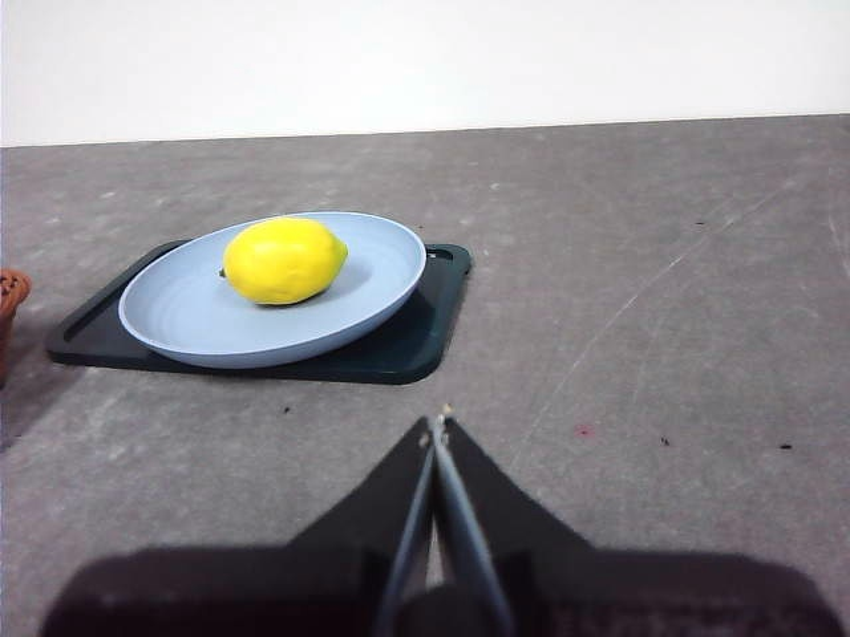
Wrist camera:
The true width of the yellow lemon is 78 mm.
